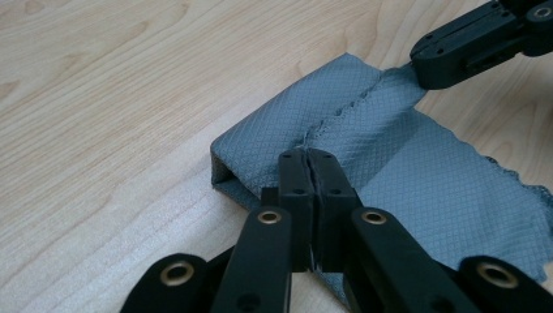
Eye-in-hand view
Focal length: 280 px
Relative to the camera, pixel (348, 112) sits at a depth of 0.122 m.
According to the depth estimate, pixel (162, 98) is 0.163 m from the camera.
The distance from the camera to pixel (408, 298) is 0.047 m.
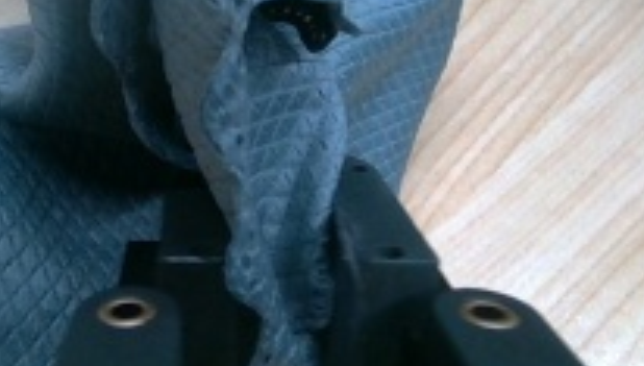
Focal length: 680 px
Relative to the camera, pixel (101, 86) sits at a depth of 0.089 m.
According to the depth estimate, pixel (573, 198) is 0.159 m from the camera.
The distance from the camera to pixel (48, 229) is 0.091 m.
